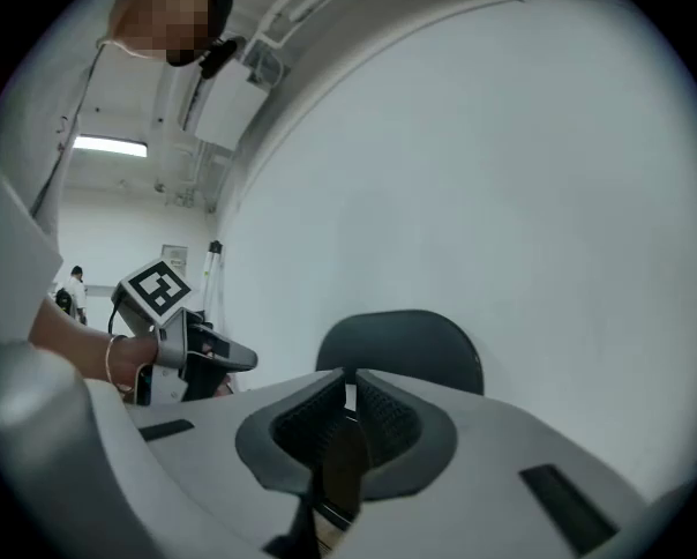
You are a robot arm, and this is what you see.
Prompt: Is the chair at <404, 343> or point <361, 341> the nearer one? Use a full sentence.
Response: Depth-wise, of the chair at <404, 343> and point <361, 341>, the nearer is the chair at <404, 343>.

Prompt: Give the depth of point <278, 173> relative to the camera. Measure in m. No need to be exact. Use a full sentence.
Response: The estimated depth of point <278, 173> from the camera is 0.93 meters.

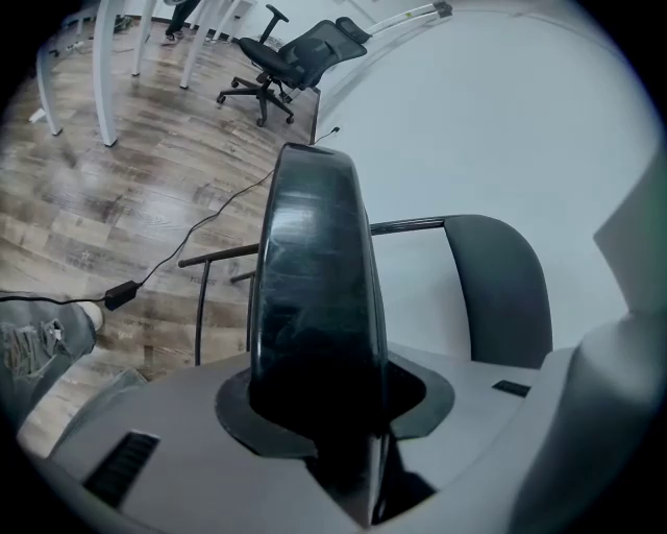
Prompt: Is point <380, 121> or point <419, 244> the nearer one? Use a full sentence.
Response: Depth-wise, of point <380, 121> and point <419, 244>, the nearer is point <419, 244>.

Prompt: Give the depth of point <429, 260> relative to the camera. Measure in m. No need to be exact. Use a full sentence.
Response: The estimated depth of point <429, 260> from the camera is 0.38 meters.

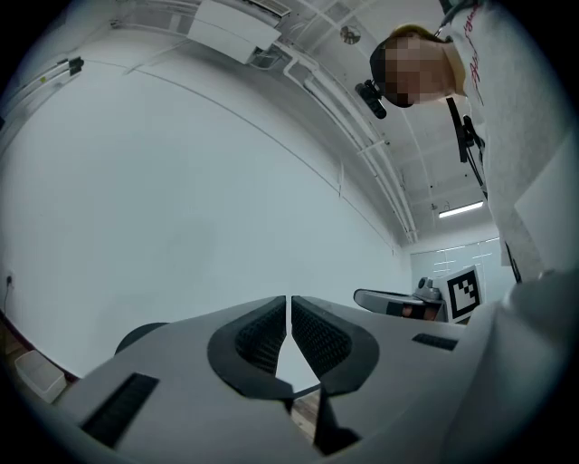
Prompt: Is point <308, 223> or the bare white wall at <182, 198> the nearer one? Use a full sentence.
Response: Depth-wise, of point <308, 223> and the bare white wall at <182, 198>, the nearer is the bare white wall at <182, 198>.

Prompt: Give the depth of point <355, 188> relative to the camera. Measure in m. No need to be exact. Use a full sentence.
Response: The estimated depth of point <355, 188> from the camera is 2.01 meters.

